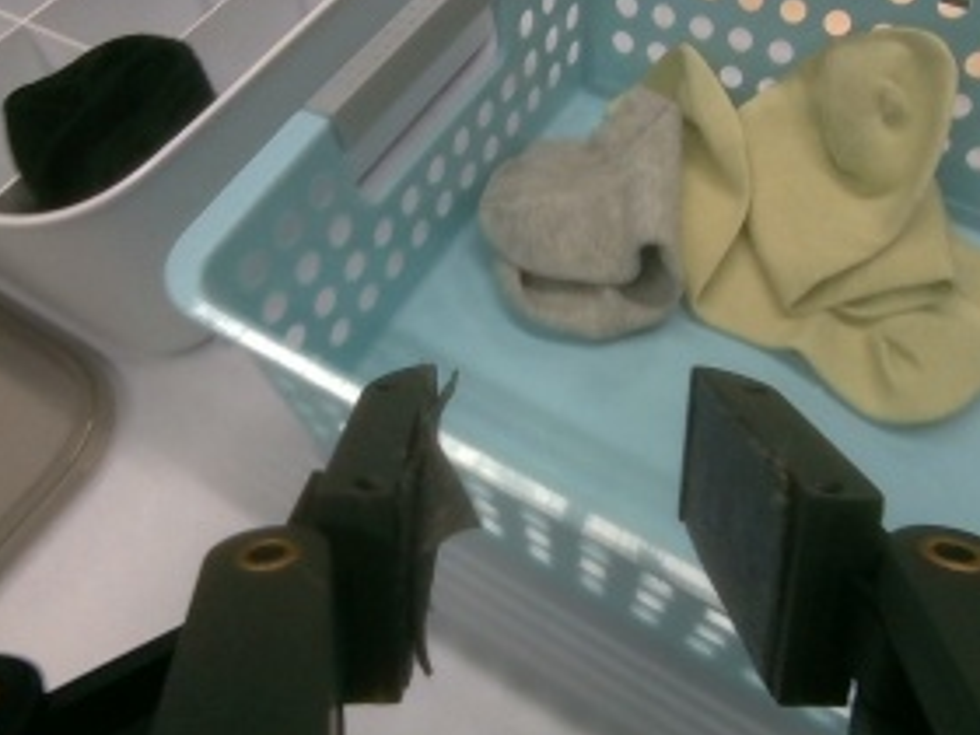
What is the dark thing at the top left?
It is a black piece of fabric in a pale bin.

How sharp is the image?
Slightly blurry and grainy

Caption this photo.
Gripper reaching over a basket of socks

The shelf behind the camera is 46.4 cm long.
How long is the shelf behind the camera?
The shelf behind the camera is 46.4 cm long.

Could you work out the distance between the object seen at x=834, y=218 and the loose grey sock seen at x=586, y=232, in metres? A rough figure will do.
0.08 meters.

